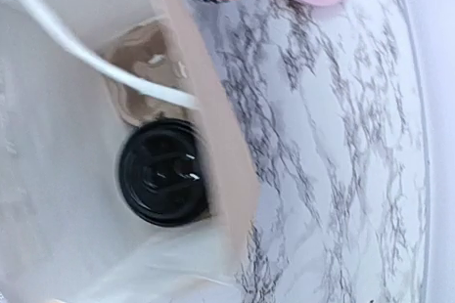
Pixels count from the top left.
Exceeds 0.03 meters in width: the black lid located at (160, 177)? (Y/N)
Y

